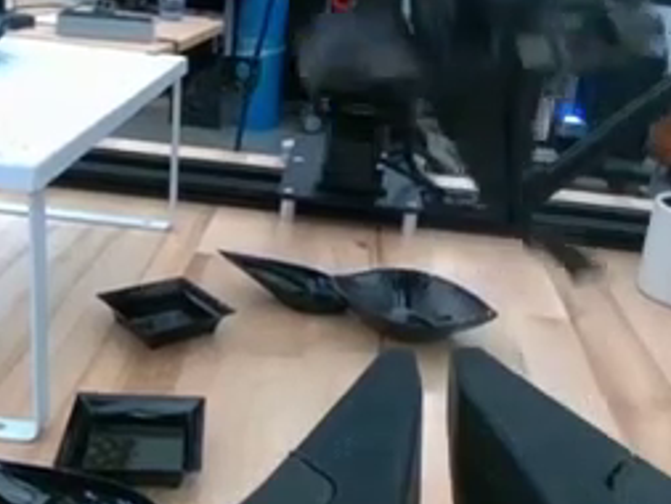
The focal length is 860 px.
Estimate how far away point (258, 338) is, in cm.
53.6
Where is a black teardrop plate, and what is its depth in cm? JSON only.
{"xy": [303, 287], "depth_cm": 58.6}
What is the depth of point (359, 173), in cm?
75.8
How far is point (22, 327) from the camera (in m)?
0.509
